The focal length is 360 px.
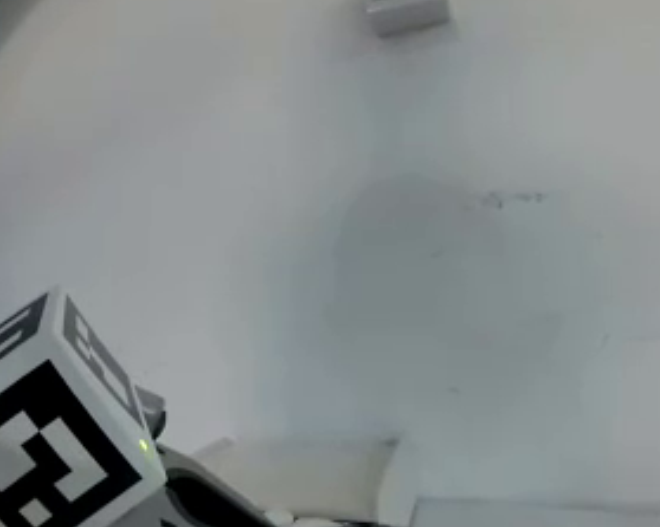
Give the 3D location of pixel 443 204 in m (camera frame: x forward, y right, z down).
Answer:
(0.359, 0.114, -0.063)

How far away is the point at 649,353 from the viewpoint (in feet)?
0.863

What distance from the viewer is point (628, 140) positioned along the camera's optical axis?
0.294 m

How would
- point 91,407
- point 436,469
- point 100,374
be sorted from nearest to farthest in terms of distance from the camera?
point 91,407 < point 100,374 < point 436,469

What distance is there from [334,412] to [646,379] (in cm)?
33.7

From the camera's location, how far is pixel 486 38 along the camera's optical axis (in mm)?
359

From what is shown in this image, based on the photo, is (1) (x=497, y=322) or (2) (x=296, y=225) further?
(2) (x=296, y=225)

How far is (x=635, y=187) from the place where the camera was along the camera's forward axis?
28.7cm

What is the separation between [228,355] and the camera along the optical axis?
17.55 inches

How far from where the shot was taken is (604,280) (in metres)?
0.290

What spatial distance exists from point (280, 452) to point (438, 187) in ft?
1.119

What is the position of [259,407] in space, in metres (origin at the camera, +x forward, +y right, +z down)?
(0.421, -0.092, 0.178)

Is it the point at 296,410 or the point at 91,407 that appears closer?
the point at 91,407

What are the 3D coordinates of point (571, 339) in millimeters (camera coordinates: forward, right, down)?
(296, 233, 65)

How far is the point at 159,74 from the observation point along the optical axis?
55.1cm

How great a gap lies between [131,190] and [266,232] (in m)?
0.276

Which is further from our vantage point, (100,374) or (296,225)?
(296,225)

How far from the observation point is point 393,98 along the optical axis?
0.392 metres

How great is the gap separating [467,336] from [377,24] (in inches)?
14.14

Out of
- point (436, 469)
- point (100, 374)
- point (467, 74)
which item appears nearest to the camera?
point (100, 374)

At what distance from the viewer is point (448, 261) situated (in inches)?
13.83

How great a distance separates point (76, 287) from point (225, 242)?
1.206ft

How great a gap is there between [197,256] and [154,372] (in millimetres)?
192
